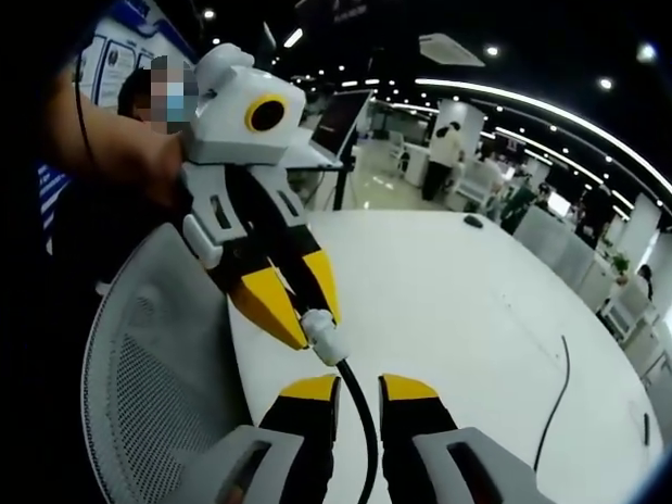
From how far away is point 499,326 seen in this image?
0.390 meters

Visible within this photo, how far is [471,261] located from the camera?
1.989 feet

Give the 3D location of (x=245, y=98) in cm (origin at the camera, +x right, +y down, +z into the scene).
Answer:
(-4.8, -8.1, 9.4)

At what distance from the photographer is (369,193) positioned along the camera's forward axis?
3345 millimetres

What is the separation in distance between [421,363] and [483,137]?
6818mm

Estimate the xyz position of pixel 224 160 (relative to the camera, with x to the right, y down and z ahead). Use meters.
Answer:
(-0.067, -0.056, 0.119)

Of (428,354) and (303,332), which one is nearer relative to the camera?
(303,332)

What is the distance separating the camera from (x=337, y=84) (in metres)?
4.907

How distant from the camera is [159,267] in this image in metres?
0.223

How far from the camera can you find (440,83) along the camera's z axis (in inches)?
157.98

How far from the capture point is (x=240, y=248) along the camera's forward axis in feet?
0.350

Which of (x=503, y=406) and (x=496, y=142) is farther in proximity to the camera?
(x=496, y=142)

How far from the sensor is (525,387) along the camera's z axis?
0.849 ft

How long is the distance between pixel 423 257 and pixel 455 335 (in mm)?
247

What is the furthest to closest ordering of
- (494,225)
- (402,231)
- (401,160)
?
(401,160), (494,225), (402,231)

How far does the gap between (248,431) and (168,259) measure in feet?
0.923

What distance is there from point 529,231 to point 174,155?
1311mm

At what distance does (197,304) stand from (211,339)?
0.052m

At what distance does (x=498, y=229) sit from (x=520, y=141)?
123.65 inches

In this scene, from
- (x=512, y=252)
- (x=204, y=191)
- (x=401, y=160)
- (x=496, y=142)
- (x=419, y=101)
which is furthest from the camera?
(x=419, y=101)

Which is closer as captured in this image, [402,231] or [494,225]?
[402,231]

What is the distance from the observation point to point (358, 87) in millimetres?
5006

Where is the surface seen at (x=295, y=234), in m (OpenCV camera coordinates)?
(-0.024, -0.011, 0.133)
